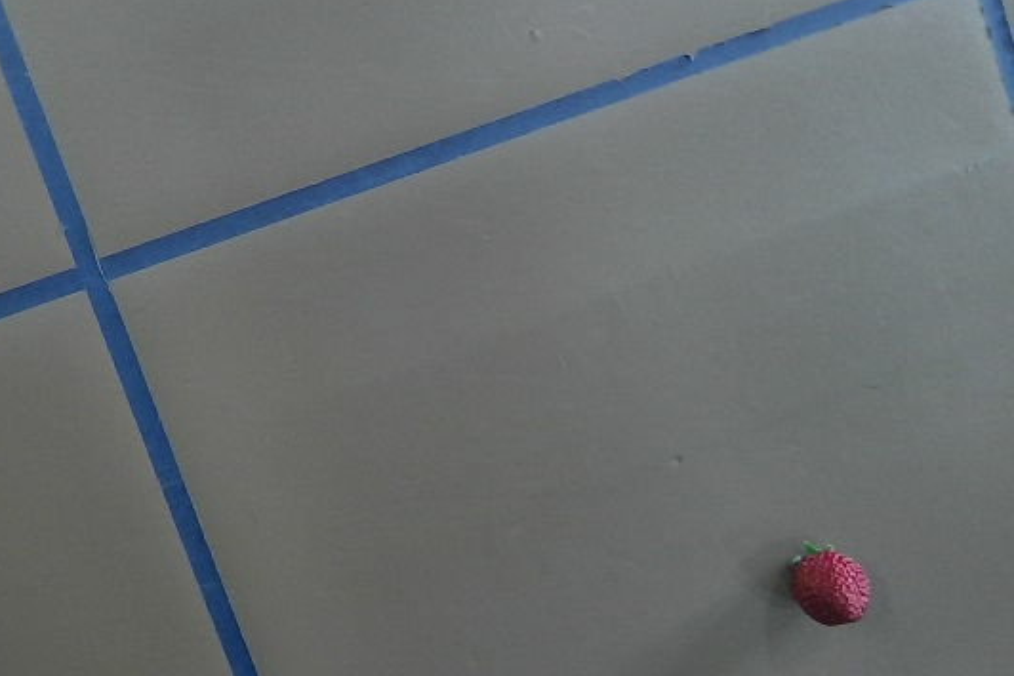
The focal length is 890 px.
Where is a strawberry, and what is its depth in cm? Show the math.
Pixel: (830, 581)
Opposite edges: (824, 622), (836, 553)
Size in the image = √((836 - 824)² + (622 - 553)²) = 70 px
Actual size ≈ 2.9 cm
Depth = focal length · actual size / size in the image = 890 · 2.9 / 70 = 36.9 cm
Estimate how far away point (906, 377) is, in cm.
38.7
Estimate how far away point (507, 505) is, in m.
0.38
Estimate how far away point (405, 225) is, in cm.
37.0
